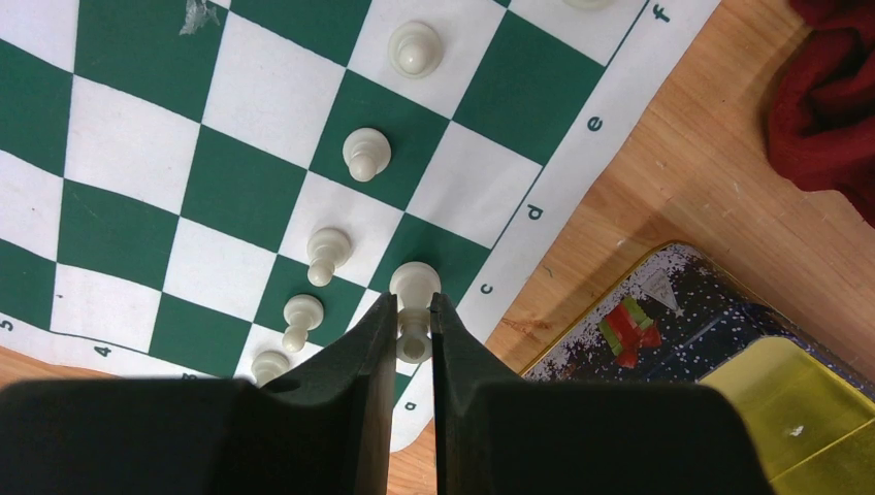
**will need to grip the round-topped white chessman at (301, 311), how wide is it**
14 mm

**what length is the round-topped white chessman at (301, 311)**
22 mm

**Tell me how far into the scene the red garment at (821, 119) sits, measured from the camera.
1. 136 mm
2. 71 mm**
1

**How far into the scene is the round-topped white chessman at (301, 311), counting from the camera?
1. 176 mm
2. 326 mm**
1

